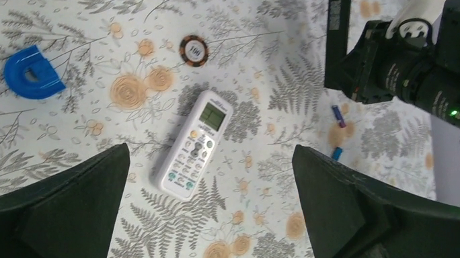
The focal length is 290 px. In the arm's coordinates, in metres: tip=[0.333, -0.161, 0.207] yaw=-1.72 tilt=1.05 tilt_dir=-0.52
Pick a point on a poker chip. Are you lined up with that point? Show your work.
Poker chip: at (194, 50)
Going straight down, the gripper lands at: (118, 143)
Offset right in the picture ≈ 0.088 m
Offset up in the picture ≈ 0.115 m
Picture right, in the arm's axes = (cos(yaw), sin(yaw)) = (cos(-1.72), sin(-1.72)) = (-0.149, -0.989)
Picture up, in the arm's axes = (-sin(yaw), cos(yaw)) = (0.989, -0.149)
Move = offset right × picture right + offset up × picture up = 0.088 × (-0.149, -0.989) + 0.115 × (0.989, -0.149) = (0.101, -0.104) m
Goal = tip + move = (0.333, -0.161) + (0.101, -0.104) = (0.434, -0.265) m
Length of the move = √(0.101² + (-0.104)²) = 0.145 m
Lined up (within 0.02 m)? 0.145 ≥ 0.02, so no
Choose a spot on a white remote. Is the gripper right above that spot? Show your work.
White remote: at (183, 166)
Going straight down, the gripper lands at: (118, 143)
Offset right in the picture ≈ 0.069 m
Offset up in the picture ≈ -0.026 m
Picture right, in the arm's axes = (cos(yaw), sin(yaw)) = (cos(-1.72), sin(-1.72)) = (-0.149, -0.989)
Picture up, in the arm's axes = (-sin(yaw), cos(yaw)) = (0.989, -0.149)
Move = offset right × picture right + offset up × picture up = 0.069 × (-0.149, -0.989) + (-0.026) × (0.989, -0.149) = (-0.036, -0.064) m
Goal = tip + move = (0.333, -0.161) + (-0.036, -0.064) = (0.297, -0.225) m
Length of the move = √((-0.036)² + (-0.064)²) = 0.073 m
Lined up (within 0.02 m)? 0.073 ≥ 0.02, so no
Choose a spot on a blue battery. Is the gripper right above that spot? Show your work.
Blue battery: at (338, 150)
Going straight down, the gripper lands at: (118, 143)
Offset right in the picture ≈ 0.373 m
Offset up in the picture ≈ -0.017 m
Picture right, in the arm's axes = (cos(yaw), sin(yaw)) = (cos(-1.72), sin(-1.72)) = (-0.149, -0.989)
Picture up, in the arm's axes = (-sin(yaw), cos(yaw)) = (0.989, -0.149)
Move = offset right × picture right + offset up × picture up = 0.373 × (-0.149, -0.989) + (-0.017) × (0.989, -0.149) = (-0.072, -0.366) m
Goal = tip + move = (0.333, -0.161) + (-0.072, -0.366) = (0.261, -0.527) m
Length of the move = √((-0.072)² + (-0.366)²) = 0.373 m
Lined up (within 0.02 m)? 0.373 ≥ 0.02, so no
